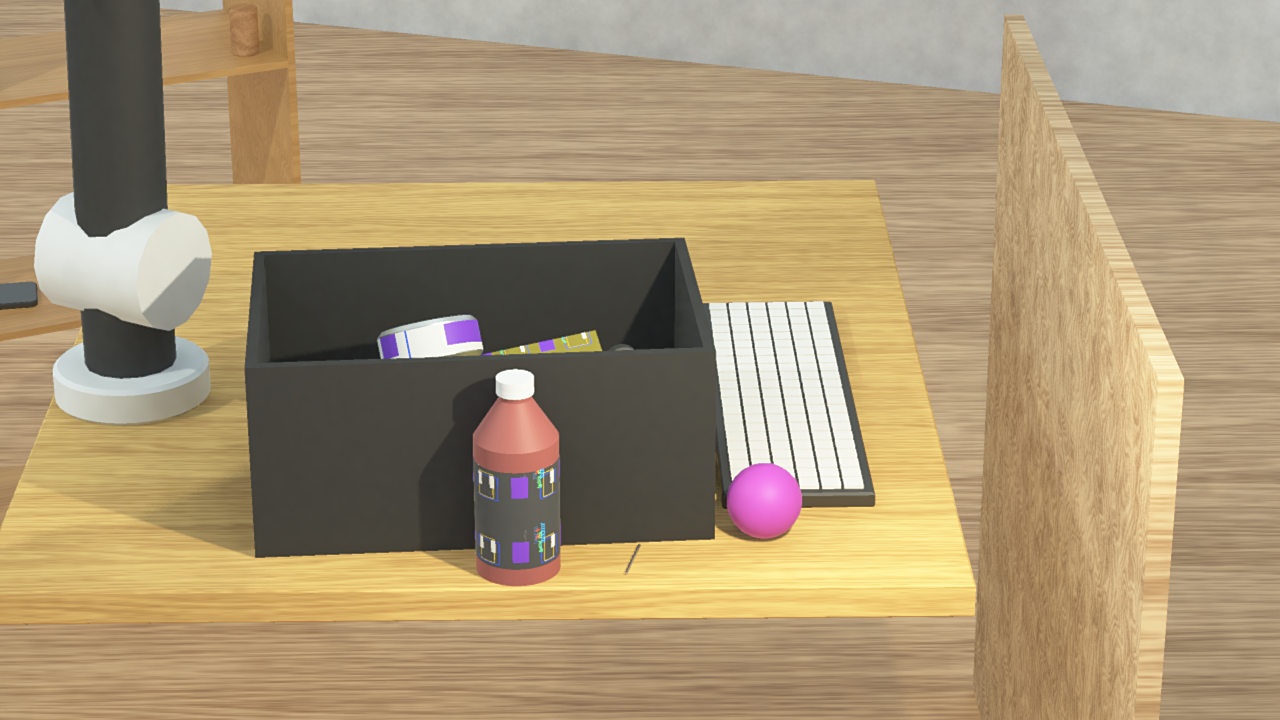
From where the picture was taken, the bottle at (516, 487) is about 2.44 m away.
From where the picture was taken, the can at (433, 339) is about 2.53 m away.
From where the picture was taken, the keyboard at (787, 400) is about 2.77 m away.
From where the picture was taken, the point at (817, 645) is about 3.72 m away.
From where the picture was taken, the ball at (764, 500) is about 2.51 m away.
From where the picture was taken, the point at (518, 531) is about 2.45 m away.
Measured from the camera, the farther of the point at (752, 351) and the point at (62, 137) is the point at (62, 137).
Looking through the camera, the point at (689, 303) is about 2.60 m away.
